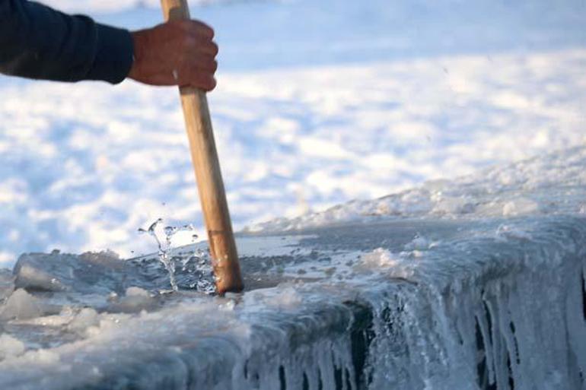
(1) What is the true 3D distance from the ice chunk @ 134,301 to the jacket cuff @ 112,55?
Solution: 0.35 metres
(2) What's the z-distance of the ice chunk @ 134,301 from the camera?
Solution: 2.26 metres
(3) What's larger, the water splash or the ice chunk @ 134,301?
Solution: The water splash
